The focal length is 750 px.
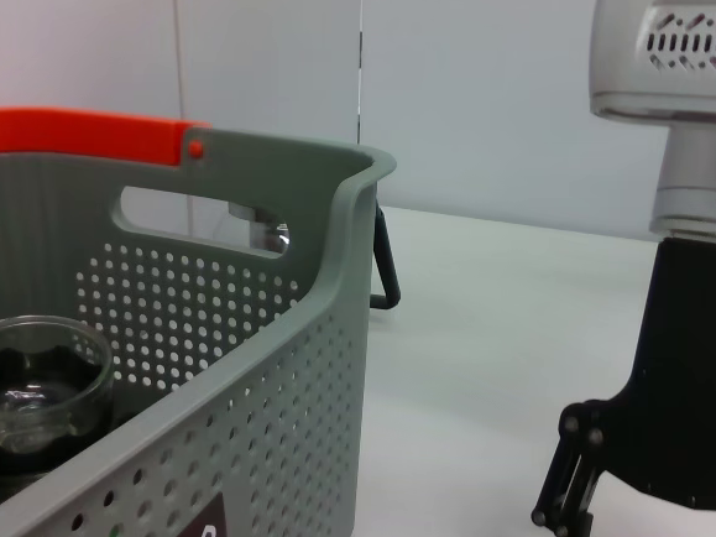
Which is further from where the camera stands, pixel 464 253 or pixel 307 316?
pixel 464 253

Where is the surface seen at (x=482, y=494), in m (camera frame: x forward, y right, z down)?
(0.417, 0.069, 0.125)

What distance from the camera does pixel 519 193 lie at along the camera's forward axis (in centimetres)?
90.5

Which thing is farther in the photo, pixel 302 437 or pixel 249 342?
pixel 302 437

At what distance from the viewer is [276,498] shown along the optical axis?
0.274 m

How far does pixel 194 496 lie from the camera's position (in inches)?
8.76

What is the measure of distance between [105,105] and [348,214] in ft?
1.008

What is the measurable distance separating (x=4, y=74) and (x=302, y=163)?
0.199 meters

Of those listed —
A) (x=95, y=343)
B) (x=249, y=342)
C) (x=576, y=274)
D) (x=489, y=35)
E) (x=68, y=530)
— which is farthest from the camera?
(x=489, y=35)

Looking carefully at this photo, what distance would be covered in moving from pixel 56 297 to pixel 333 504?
8.49 inches

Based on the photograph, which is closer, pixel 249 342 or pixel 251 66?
pixel 249 342

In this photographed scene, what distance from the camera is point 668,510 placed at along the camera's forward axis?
1.343 ft

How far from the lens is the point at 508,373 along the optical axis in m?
0.549

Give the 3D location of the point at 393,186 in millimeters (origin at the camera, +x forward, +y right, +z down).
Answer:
(961, 46, -105)

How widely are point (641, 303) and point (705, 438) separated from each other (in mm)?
414

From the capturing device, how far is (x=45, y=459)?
1.118 ft

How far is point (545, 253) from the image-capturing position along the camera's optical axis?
0.802 metres

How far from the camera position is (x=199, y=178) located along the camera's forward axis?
1.305 ft

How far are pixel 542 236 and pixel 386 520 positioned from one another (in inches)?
20.67

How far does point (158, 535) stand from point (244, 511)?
0.153 feet

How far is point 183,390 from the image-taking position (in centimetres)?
20.8

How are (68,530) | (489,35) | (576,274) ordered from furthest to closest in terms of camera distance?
(489,35), (576,274), (68,530)

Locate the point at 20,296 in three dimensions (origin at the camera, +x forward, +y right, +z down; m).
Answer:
(0.436, -0.193, 0.016)
